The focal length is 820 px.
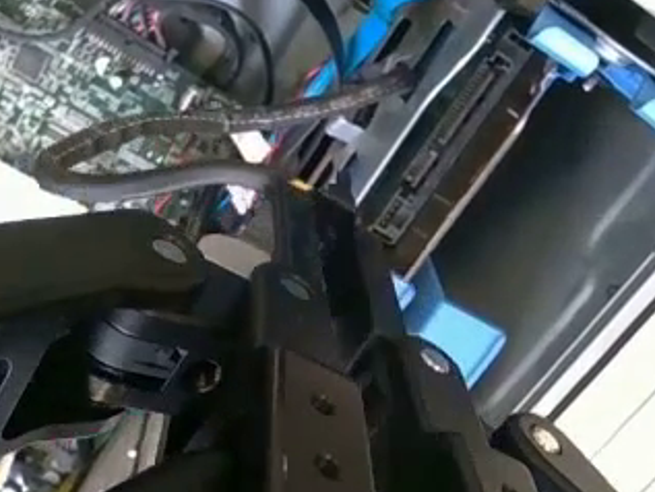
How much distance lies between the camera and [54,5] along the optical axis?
31.4 centimetres

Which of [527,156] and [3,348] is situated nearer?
[3,348]

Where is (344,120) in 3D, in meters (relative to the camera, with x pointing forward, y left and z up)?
(0.254, -0.005, 0.038)

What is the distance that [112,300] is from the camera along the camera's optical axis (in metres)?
0.099

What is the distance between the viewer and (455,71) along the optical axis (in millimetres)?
203

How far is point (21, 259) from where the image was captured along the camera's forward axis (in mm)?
93

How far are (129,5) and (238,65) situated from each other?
0.158 ft

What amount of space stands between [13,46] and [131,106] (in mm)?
51

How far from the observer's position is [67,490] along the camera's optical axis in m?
0.390

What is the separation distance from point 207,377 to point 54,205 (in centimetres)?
25.3

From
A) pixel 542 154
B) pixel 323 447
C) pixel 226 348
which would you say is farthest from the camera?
pixel 542 154

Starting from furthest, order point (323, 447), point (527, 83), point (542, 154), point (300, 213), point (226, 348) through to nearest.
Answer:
1. point (542, 154)
2. point (527, 83)
3. point (300, 213)
4. point (226, 348)
5. point (323, 447)

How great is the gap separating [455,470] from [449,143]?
0.125 metres

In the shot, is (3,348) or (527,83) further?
(527,83)

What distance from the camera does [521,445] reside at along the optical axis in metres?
0.116

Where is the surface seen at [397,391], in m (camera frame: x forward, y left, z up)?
(0.118, -0.010, -0.021)

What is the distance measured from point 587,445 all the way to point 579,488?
33.8cm

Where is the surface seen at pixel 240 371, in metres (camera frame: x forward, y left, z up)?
(0.101, 0.011, -0.016)

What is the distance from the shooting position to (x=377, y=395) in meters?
0.122

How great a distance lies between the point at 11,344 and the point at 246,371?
0.027 m

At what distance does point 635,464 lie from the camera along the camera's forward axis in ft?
1.424

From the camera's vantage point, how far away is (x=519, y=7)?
156mm

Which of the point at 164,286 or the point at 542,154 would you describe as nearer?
the point at 164,286
